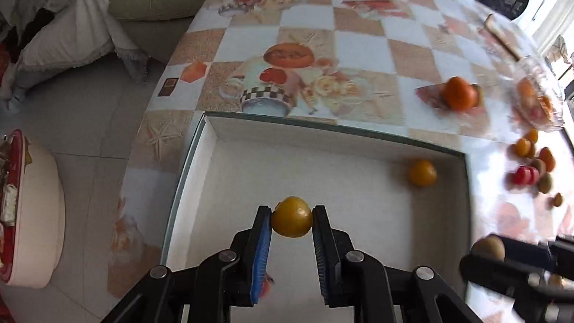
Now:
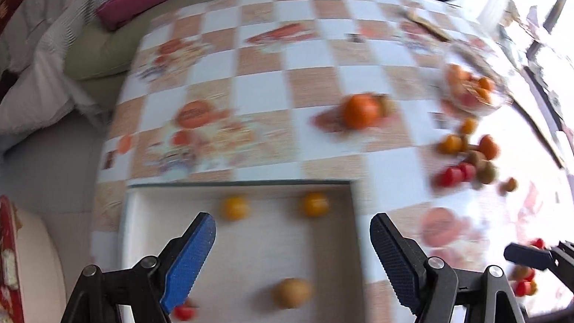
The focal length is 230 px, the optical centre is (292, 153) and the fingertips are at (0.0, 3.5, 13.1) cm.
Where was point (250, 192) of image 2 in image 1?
[359, 147]
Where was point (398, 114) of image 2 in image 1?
[484, 107]
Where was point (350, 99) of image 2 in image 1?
[452, 80]
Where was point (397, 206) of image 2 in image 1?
[482, 192]
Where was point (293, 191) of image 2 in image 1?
[402, 155]
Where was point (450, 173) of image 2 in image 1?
[523, 172]
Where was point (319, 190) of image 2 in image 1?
[429, 159]
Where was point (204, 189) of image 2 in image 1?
[309, 132]
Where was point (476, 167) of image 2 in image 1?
[539, 173]
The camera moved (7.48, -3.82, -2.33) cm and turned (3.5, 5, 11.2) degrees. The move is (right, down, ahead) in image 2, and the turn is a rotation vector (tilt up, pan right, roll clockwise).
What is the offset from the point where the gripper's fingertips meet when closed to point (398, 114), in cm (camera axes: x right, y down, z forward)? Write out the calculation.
Match in image 1: (484, 107)
Lens distortion: too large to triangulate
Depth ≈ 25.2 cm
Right of the camera ≈ 12.7 cm
Down from the camera ≈ -4.7 cm
Offset = (right, down, depth) - fingertips = (12.7, -4.7, 25.2) - (0.0, 3.5, 13.1) = (12.7, -8.2, 12.1) cm
Between the fingers? no
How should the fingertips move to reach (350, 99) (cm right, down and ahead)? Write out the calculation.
Match in image 1: (452, 80)
Lens distortion: too large to triangulate
Depth ≈ 22.3 cm
Right of the camera ≈ 5.9 cm
Down from the camera ≈ -5.4 cm
Offset = (right, down, depth) - fingertips = (5.9, -5.4, 22.3) - (0.0, 3.5, 13.1) = (5.9, -8.9, 9.2) cm
Between the fingers? no
